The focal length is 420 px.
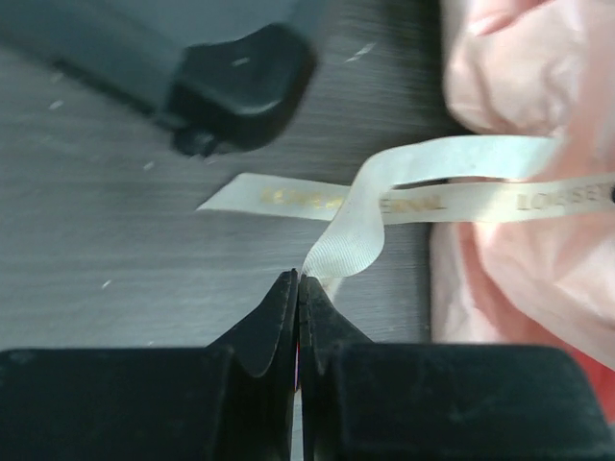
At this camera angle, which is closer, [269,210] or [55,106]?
[55,106]

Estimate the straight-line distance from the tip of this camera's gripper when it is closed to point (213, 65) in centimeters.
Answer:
8.6

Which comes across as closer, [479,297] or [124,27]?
[124,27]

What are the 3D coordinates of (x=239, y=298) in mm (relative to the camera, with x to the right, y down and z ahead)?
(-45, 45, 273)

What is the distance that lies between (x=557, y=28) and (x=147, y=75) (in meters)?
0.230

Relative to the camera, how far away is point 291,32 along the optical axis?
0.163 meters

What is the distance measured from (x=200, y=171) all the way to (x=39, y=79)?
9.6 centimetres

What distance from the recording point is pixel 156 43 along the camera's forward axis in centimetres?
14.6

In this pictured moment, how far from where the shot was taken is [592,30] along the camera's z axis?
10.89 inches

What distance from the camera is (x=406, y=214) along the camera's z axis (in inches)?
11.47

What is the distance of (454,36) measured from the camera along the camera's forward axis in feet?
0.772

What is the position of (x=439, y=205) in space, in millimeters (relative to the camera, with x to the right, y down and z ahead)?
(89, -17, 280)

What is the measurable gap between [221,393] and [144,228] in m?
0.231

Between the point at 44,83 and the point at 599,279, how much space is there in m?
0.368

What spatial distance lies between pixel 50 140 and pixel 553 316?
33.3cm

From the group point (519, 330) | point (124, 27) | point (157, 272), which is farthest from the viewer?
point (519, 330)

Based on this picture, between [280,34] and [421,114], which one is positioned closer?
[280,34]

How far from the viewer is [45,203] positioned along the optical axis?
224 millimetres

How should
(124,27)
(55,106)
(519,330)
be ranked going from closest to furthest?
1. (124,27)
2. (55,106)
3. (519,330)

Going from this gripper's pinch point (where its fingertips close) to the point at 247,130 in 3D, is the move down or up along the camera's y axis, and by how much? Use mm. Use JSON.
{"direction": "up", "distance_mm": 59}

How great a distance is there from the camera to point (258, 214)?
271mm

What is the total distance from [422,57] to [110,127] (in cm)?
22.0

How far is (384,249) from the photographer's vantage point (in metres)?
0.312

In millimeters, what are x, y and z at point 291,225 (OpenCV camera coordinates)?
(-11, -4, 281)

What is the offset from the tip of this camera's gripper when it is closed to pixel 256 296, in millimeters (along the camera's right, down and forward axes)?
(-30, 25, 127)

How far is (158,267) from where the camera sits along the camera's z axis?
251 millimetres

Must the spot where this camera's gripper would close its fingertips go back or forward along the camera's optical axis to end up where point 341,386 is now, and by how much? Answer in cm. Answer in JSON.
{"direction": "back", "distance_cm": 11.7}
